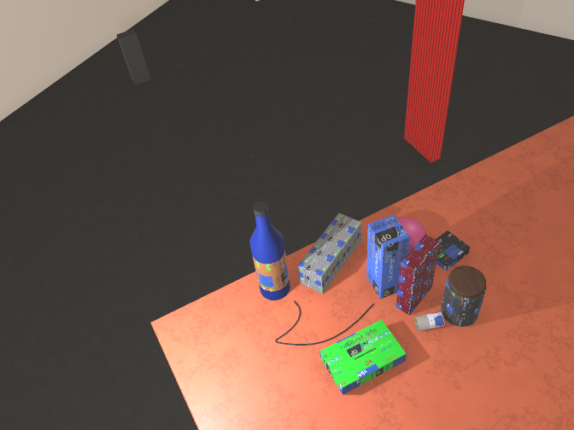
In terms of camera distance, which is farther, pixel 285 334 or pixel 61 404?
pixel 61 404

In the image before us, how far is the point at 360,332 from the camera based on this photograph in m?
1.285

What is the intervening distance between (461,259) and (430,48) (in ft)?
4.621

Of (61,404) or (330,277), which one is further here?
(61,404)

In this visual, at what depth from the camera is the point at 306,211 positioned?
9.183 ft

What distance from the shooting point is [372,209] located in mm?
2768

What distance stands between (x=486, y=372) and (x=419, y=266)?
0.905ft

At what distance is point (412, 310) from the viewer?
134.9 cm

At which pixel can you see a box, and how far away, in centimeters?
(362, 357), 124.5 centimeters

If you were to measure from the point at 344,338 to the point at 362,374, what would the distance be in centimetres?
9.6

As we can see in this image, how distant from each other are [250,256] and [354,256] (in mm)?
1223

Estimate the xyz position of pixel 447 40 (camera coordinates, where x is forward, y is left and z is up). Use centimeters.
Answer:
(241.2, -67.9, 74.0)

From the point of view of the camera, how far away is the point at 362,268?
4.742 ft

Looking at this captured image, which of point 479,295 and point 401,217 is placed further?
point 401,217

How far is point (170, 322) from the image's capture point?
1390 mm

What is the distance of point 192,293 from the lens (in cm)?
253.7

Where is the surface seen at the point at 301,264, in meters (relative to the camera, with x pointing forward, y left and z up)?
(1.379, -0.034, -0.118)

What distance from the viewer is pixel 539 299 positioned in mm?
1341
